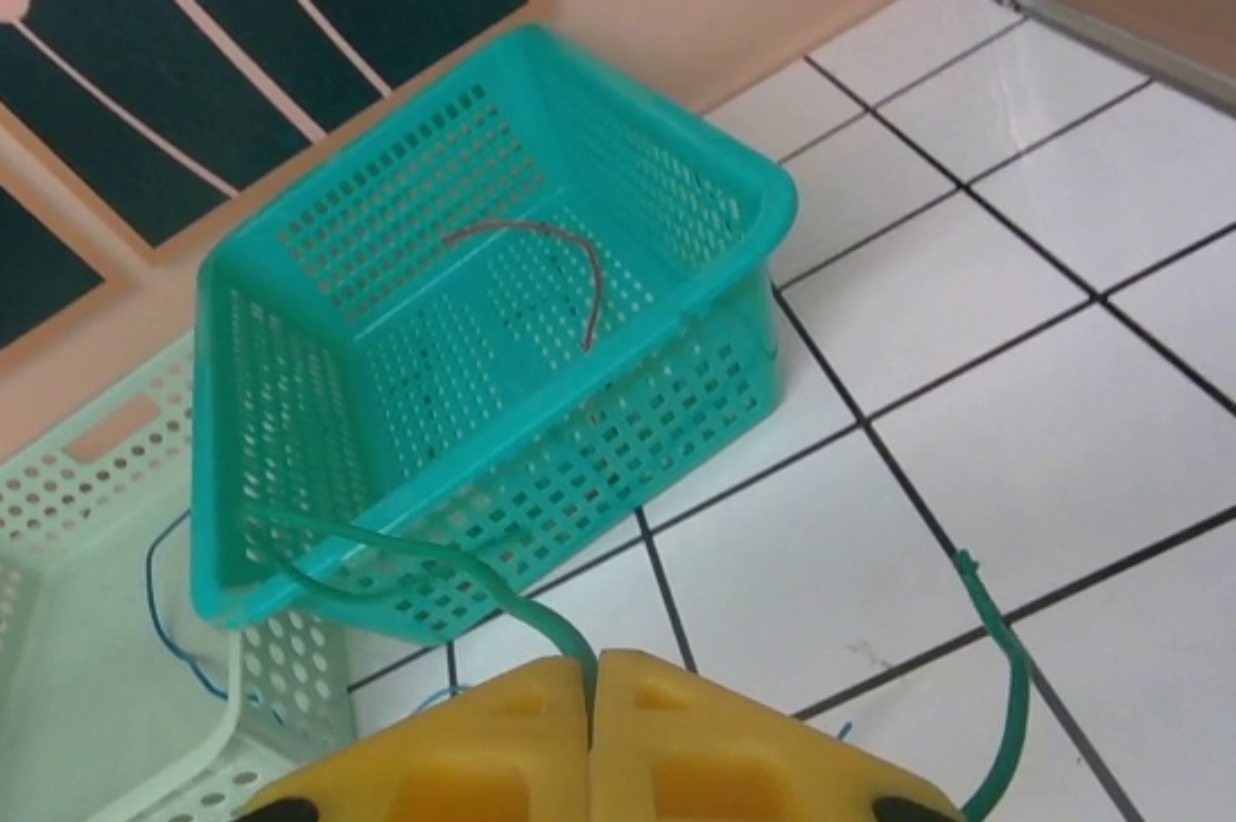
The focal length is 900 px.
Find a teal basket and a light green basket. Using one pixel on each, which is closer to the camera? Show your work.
Teal basket: pixel (403, 382), depth ≈ 54.8 cm
Light green basket: pixel (41, 759), depth ≈ 47.5 cm
Depths: 47.5 < 54.8
Closer to the camera: light green basket
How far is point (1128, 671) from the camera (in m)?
0.253
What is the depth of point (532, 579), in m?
0.382
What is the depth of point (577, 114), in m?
0.504
